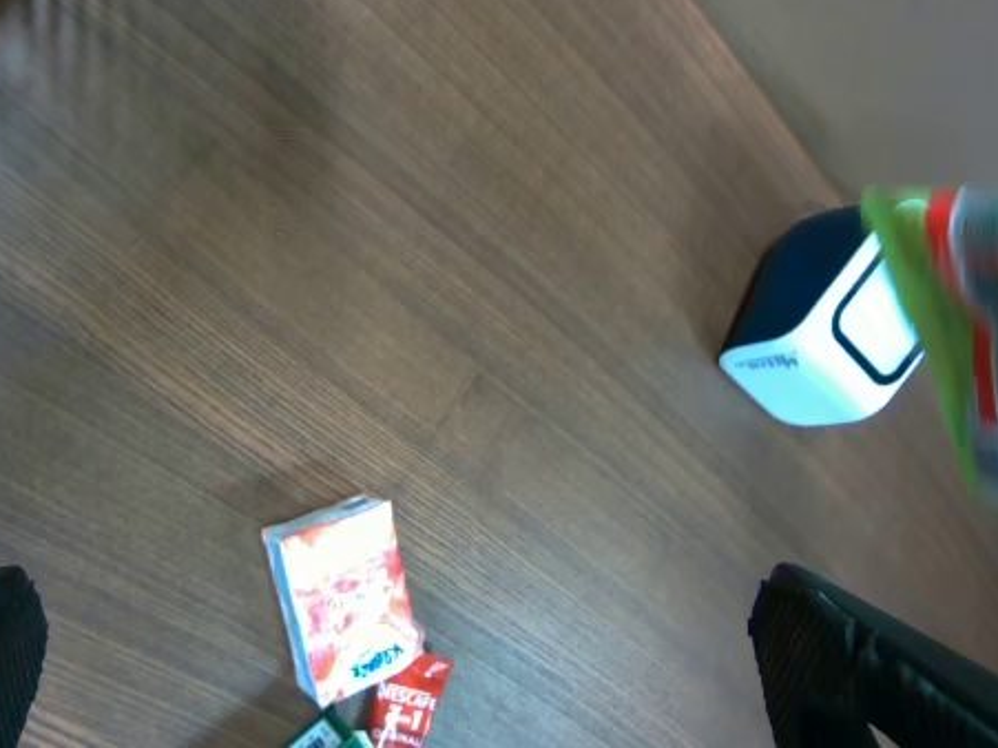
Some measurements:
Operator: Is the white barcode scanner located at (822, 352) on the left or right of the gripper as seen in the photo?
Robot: Right.
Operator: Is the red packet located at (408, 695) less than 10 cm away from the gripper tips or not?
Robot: No.
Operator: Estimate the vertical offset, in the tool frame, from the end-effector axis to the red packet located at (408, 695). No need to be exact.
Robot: 0.22 m down.
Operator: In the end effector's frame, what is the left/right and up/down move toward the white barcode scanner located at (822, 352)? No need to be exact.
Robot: 0.23 m right, 0.10 m down.
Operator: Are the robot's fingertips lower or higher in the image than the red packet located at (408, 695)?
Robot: Higher.
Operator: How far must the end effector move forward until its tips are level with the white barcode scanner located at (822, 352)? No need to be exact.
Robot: 0.28 m.
